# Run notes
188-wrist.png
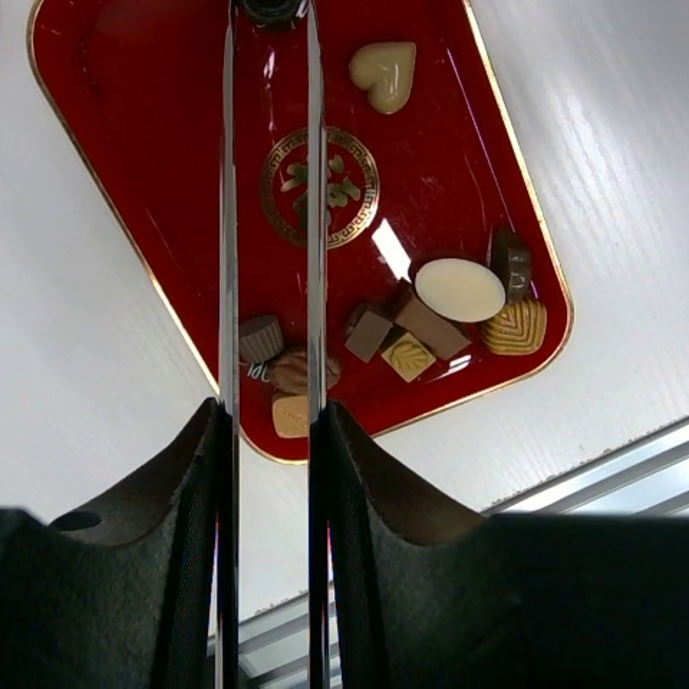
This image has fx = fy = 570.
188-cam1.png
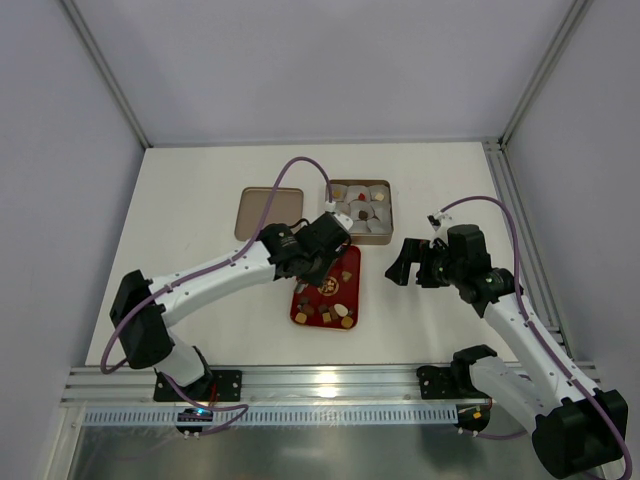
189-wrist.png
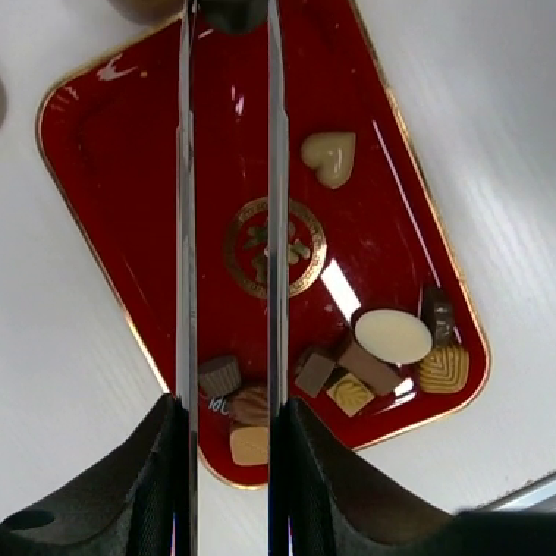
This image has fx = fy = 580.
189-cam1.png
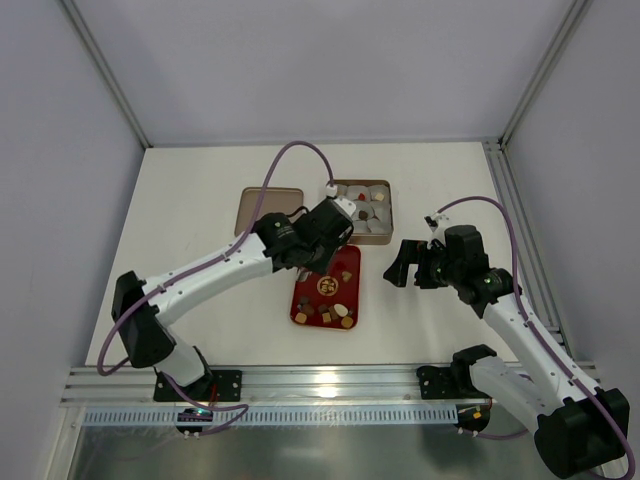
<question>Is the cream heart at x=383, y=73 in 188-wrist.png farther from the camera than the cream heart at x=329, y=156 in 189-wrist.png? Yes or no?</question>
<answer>No.</answer>
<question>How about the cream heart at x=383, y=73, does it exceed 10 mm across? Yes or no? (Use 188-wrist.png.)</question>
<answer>Yes.</answer>
